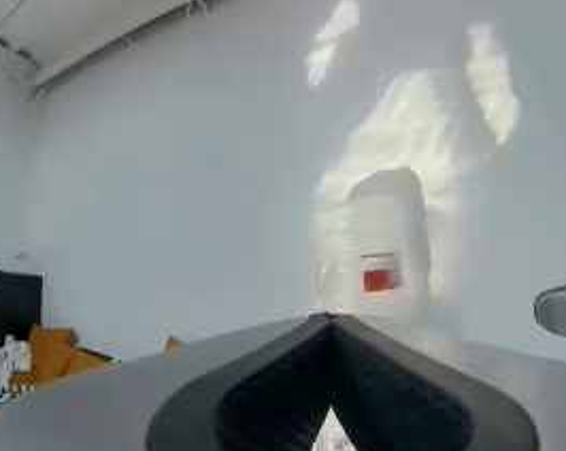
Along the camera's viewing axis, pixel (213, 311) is 147cm out.
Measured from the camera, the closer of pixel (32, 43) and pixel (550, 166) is pixel (550, 166).
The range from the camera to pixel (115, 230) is 186cm.
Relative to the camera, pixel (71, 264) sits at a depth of 207cm.
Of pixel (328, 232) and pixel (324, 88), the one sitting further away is pixel (324, 88).
